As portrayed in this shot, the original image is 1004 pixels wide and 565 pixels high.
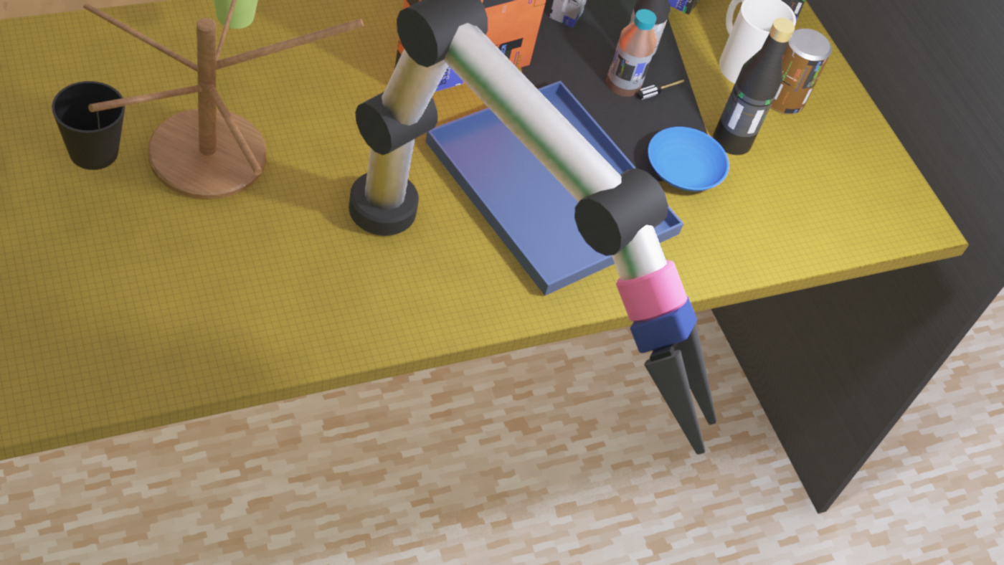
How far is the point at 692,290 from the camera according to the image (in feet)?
5.94

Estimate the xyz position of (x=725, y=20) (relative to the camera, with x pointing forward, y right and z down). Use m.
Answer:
(2.154, 0.359, -0.421)

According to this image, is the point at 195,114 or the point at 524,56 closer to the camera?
the point at 195,114

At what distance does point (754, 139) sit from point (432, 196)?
495mm

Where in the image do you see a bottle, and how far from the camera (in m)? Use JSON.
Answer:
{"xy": [754, 92], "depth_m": 1.875}

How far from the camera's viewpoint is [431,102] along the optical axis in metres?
1.65

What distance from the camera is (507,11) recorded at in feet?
6.20

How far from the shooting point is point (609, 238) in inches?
56.36

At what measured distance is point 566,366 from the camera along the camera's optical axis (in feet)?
9.23

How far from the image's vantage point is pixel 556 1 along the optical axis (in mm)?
2055

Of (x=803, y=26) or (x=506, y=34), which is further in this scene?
(x=803, y=26)

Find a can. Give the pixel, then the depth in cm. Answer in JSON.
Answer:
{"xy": [801, 69], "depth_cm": 196.9}

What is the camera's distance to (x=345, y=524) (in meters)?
2.52

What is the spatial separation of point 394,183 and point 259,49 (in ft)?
0.78

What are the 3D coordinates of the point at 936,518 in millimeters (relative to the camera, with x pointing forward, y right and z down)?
(2744, 891, 482)

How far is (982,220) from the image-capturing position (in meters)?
2.08

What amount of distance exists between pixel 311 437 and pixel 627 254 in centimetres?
132.0

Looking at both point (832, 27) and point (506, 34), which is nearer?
point (506, 34)

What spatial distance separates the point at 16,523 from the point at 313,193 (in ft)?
3.38
